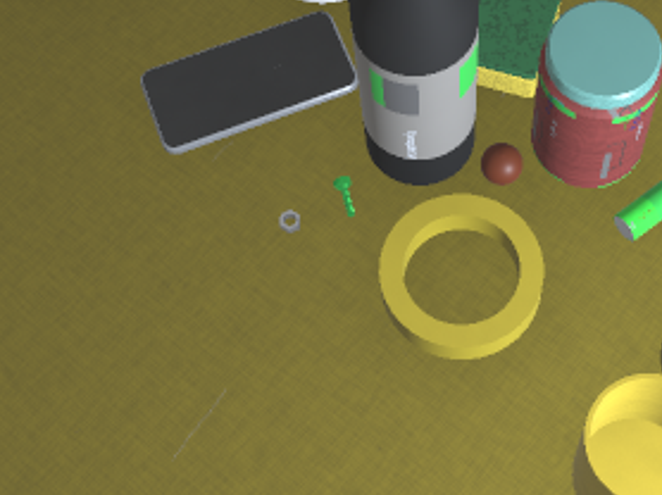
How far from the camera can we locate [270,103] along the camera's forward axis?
37.39 inches

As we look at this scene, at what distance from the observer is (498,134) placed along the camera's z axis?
93.5 centimetres

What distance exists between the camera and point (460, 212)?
889 mm

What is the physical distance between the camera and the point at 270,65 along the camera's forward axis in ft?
3.155

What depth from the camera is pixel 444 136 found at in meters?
0.865

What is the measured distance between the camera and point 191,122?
949 mm

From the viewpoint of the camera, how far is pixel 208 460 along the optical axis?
2.836 ft
